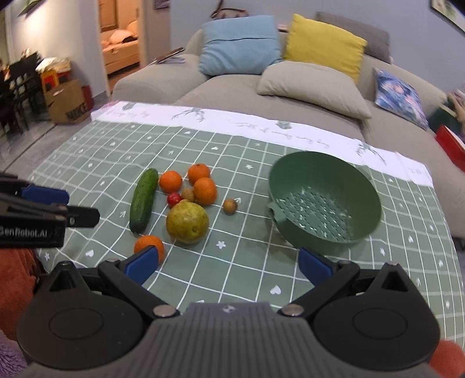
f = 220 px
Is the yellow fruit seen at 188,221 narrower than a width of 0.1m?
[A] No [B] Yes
B
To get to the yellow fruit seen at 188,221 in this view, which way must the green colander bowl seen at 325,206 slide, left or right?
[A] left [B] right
A
